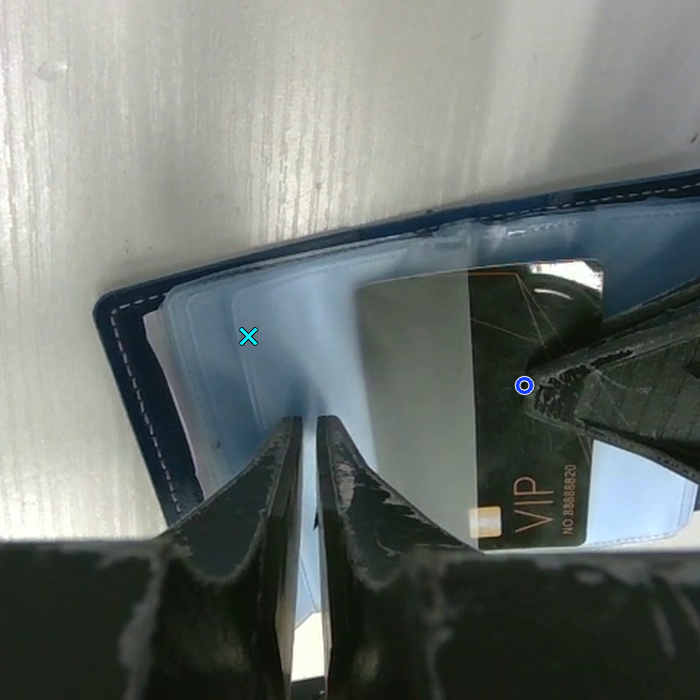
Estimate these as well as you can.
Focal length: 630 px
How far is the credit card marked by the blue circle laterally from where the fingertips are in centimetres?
right: 5.1 cm
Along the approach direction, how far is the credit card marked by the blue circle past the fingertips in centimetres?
0.6 cm
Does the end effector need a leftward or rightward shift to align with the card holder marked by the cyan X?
left
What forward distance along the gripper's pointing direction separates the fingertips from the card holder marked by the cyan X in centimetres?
0.9 cm
